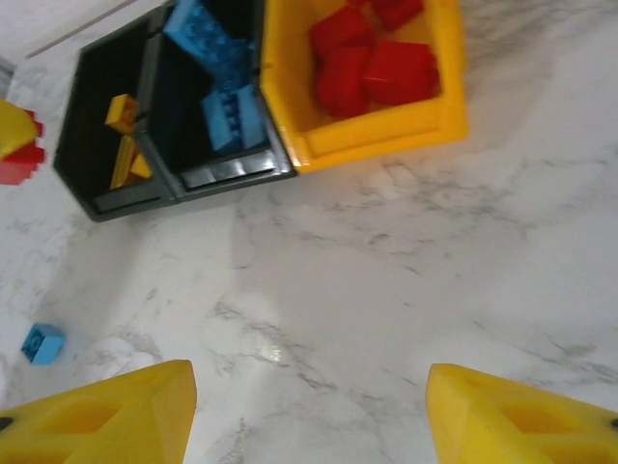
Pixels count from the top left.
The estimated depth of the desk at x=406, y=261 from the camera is 257 mm.
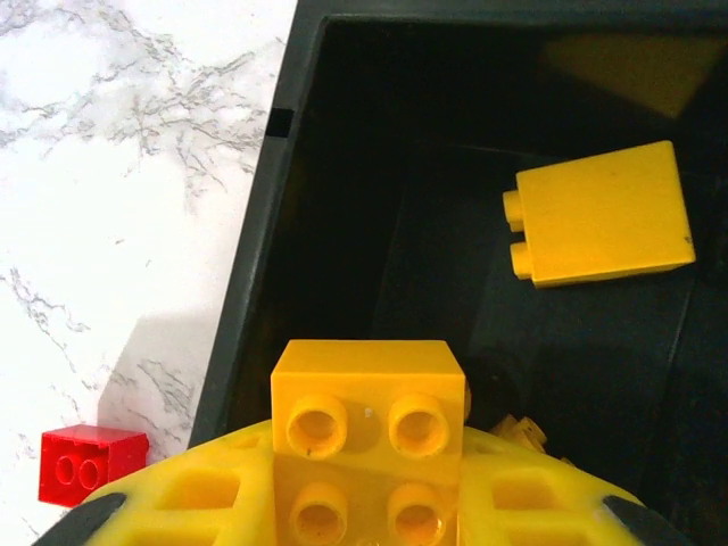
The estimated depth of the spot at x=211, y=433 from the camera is 106 mm.
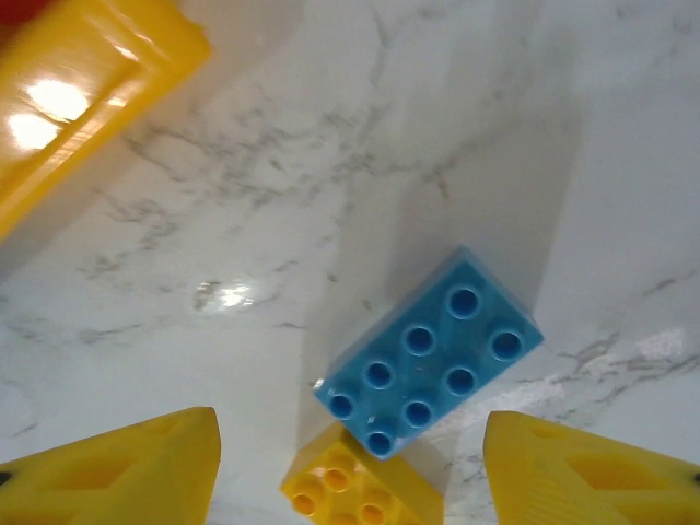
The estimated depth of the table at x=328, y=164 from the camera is 136 mm.
